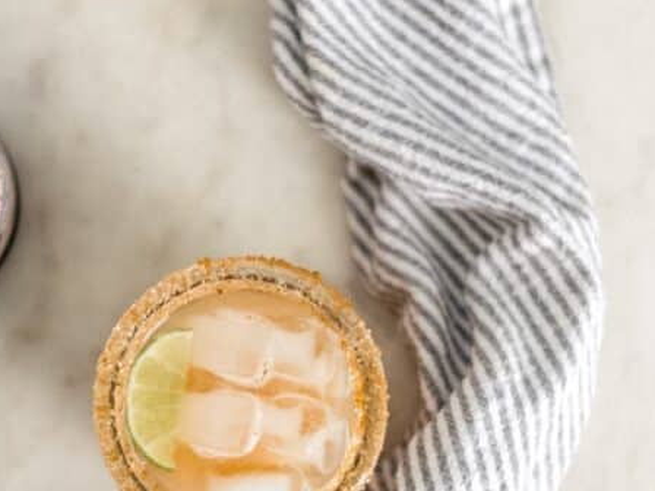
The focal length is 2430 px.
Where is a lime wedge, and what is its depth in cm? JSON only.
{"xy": [158, 396], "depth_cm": 72.4}
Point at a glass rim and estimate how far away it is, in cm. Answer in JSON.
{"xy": [135, 462], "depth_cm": 72.5}
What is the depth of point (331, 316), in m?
0.733
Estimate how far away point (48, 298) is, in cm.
78.4
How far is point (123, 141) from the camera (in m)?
0.786
